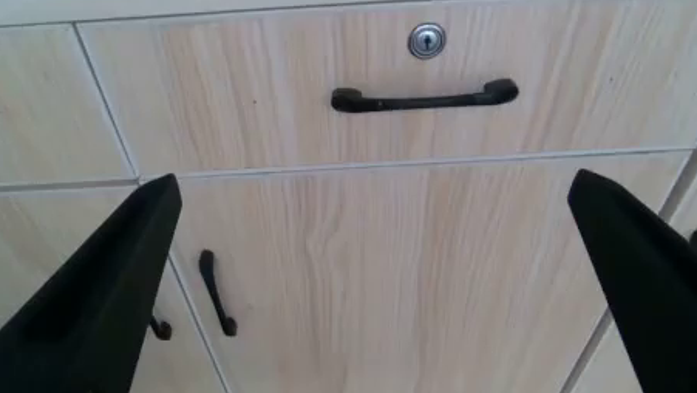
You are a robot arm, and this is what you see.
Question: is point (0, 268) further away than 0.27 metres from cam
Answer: yes

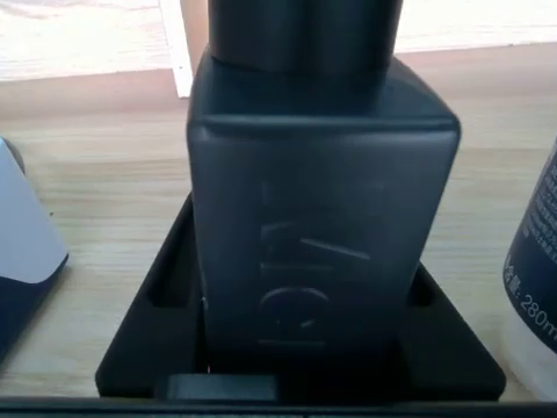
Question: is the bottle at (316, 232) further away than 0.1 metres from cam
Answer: no

